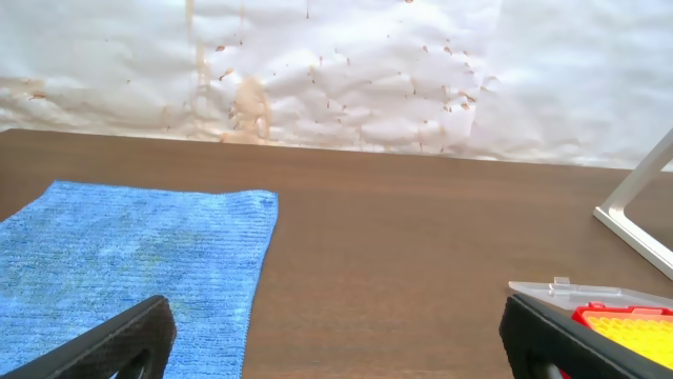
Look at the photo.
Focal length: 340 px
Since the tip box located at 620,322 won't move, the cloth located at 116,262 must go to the right in the image to meet it.
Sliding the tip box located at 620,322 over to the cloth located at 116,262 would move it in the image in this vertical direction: up.
